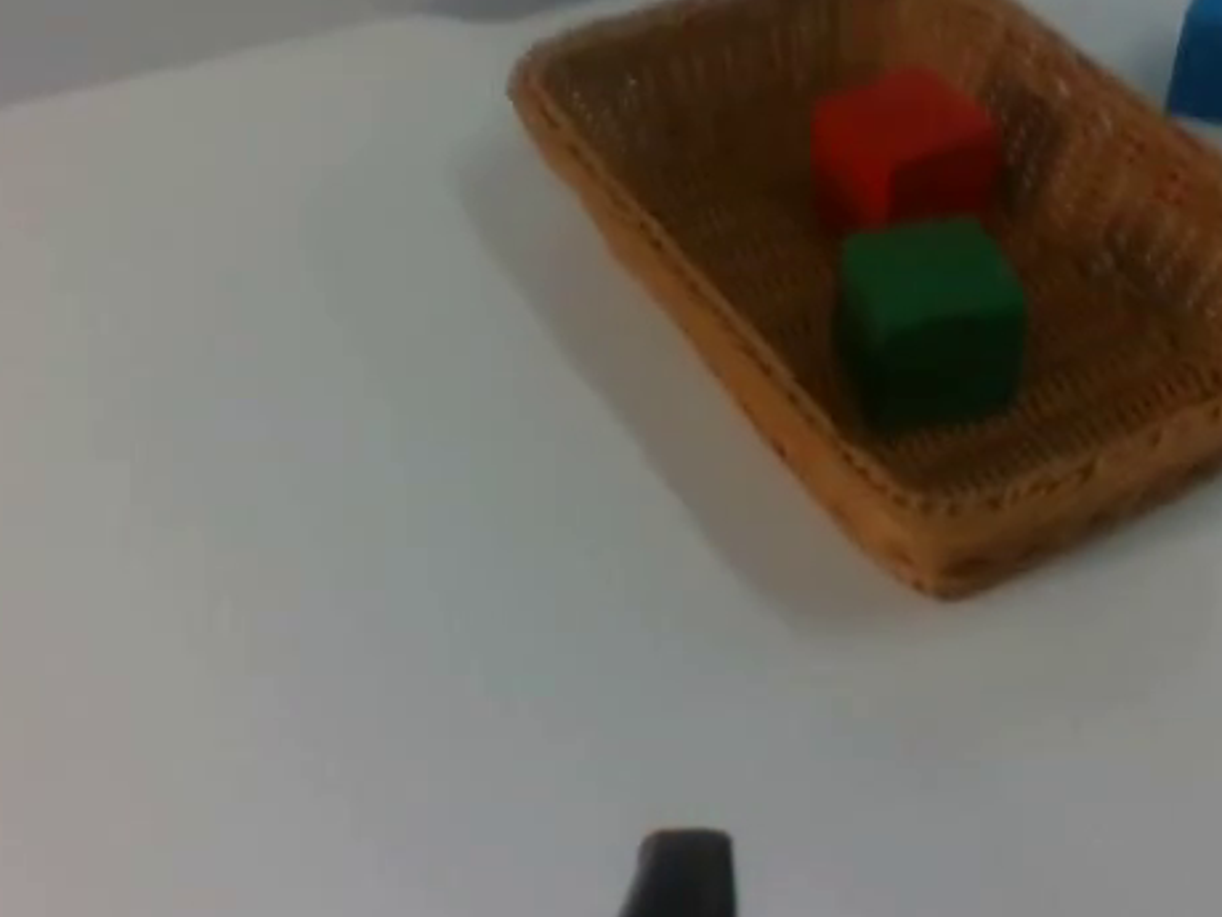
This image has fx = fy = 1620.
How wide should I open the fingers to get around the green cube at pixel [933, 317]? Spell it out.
Seven centimetres.
